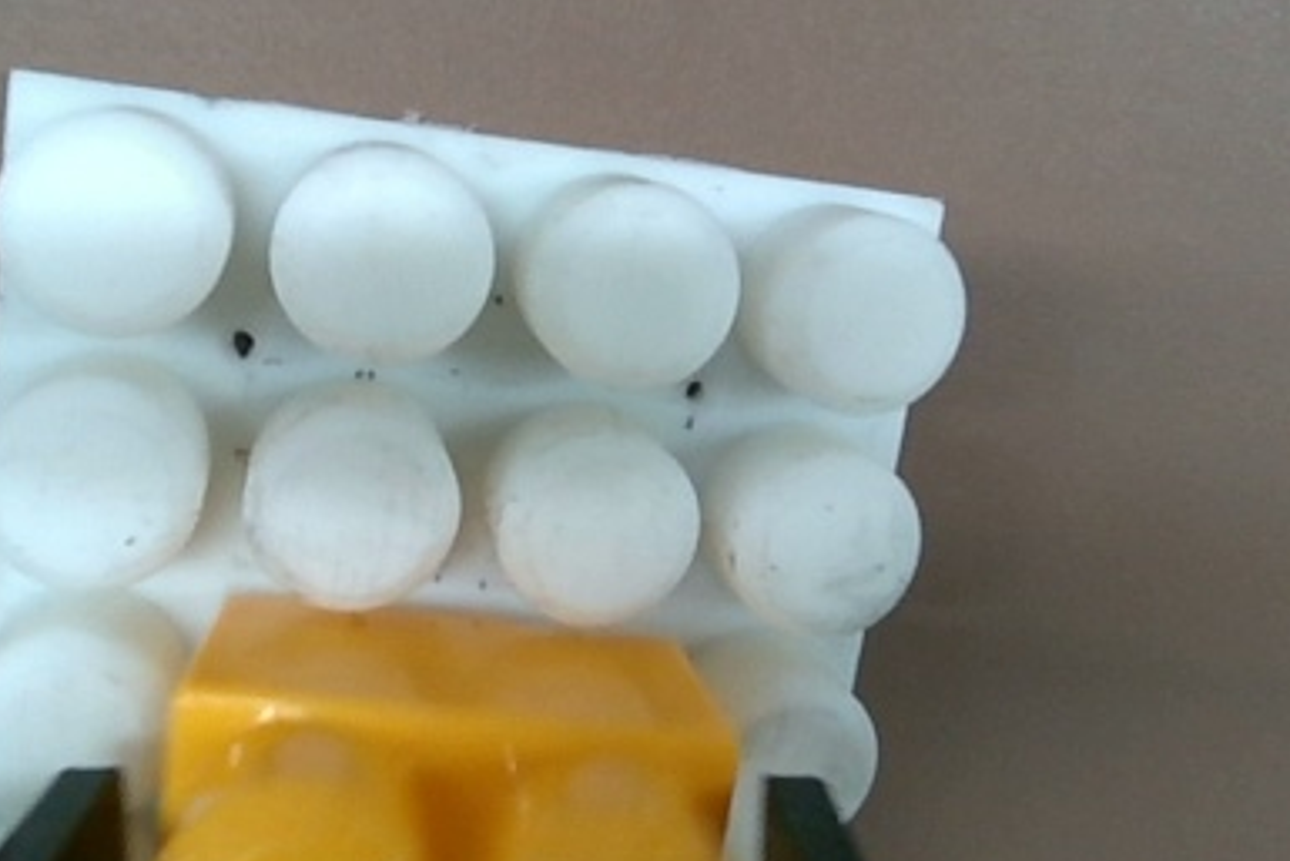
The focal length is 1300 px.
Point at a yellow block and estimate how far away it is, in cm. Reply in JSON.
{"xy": [407, 792], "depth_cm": 14.1}
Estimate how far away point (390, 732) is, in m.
0.143
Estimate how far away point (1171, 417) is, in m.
0.207
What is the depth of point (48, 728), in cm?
16.0
